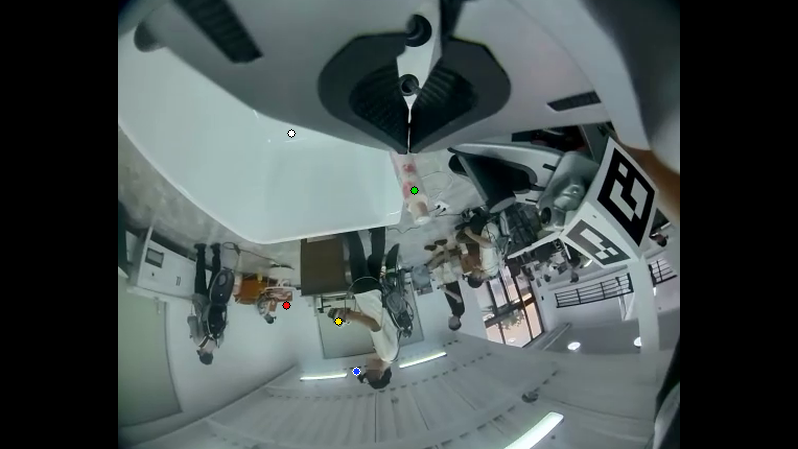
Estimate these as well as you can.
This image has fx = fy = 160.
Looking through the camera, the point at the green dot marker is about 0.28 meters away.
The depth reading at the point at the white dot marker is 0.70 meters.
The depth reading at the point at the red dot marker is 4.28 meters.
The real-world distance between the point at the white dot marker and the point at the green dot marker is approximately 0.85 meters.
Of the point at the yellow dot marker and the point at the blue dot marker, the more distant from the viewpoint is the point at the blue dot marker.
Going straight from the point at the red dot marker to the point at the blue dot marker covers 3.05 meters.
